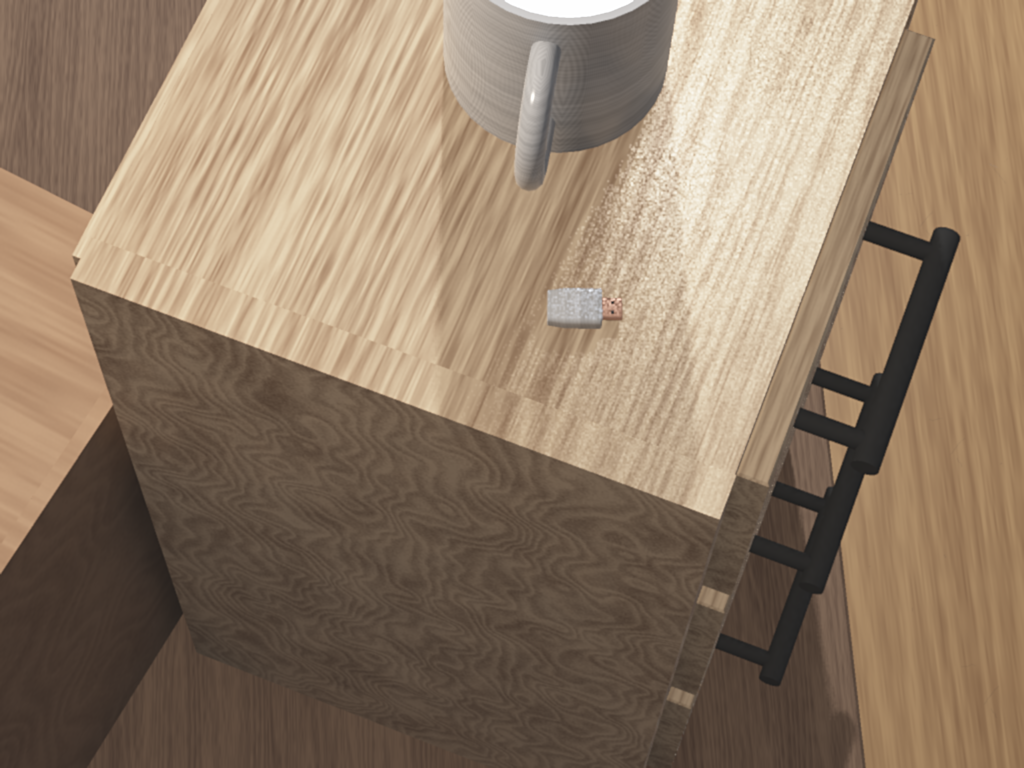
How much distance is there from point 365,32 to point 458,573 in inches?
8.62

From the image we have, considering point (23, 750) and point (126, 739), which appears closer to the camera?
point (23, 750)

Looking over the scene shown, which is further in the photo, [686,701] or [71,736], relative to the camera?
[71,736]

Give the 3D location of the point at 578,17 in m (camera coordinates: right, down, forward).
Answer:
(0.021, -0.118, 0.737)

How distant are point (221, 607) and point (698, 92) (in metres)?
0.39

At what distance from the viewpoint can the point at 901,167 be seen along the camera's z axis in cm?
204.2

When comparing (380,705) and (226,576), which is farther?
(380,705)

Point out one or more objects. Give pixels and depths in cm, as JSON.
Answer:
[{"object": "mug", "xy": [557, 63], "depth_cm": 74.4}]

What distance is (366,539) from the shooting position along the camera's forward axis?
0.91 metres

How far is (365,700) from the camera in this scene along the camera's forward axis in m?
1.14

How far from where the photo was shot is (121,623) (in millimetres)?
1093

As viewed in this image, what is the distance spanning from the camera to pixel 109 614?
1.07m

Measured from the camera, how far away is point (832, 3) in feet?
2.75

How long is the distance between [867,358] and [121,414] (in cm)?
116.6

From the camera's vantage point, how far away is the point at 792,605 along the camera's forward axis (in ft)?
3.65

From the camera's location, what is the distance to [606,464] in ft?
2.50

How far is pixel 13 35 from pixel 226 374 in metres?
0.58

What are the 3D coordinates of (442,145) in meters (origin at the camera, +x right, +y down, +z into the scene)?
(-0.025, -0.084, 0.811)
